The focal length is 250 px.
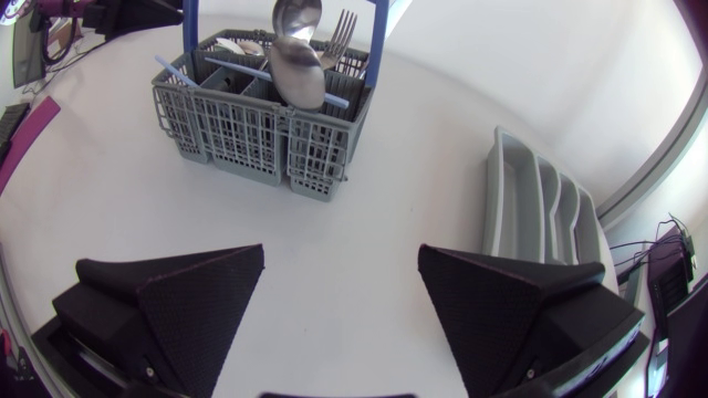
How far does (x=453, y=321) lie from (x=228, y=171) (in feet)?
0.920

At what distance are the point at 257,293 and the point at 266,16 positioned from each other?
72.3cm

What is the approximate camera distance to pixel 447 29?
1.563 feet

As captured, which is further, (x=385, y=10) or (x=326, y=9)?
(x=326, y=9)

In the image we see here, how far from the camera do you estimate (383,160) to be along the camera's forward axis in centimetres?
33.8

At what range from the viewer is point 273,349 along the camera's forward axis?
0.183 meters

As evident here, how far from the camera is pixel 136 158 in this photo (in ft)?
0.862

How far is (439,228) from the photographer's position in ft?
0.951

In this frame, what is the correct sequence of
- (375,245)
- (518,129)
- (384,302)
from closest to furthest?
(384,302) → (375,245) → (518,129)

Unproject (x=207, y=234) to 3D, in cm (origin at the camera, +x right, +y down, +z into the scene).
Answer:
(-14.2, 5.1, 23.2)

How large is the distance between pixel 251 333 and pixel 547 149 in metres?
0.710

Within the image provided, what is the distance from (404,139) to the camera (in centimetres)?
37.2

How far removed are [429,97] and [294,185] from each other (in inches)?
13.83

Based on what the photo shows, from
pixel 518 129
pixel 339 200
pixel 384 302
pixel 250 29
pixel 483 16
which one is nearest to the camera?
pixel 384 302

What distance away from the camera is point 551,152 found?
1.600 ft

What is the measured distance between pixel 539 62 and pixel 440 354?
65.1 cm

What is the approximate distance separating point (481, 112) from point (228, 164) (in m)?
0.516

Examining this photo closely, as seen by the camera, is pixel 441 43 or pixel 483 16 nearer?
pixel 483 16

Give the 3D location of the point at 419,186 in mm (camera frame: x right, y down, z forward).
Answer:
(101, 0, 324)

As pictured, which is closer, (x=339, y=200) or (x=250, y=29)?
(x=339, y=200)

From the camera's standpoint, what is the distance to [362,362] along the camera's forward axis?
18.9cm

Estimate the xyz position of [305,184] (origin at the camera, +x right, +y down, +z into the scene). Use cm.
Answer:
(-4.0, -0.3, 26.5)

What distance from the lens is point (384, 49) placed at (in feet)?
1.892
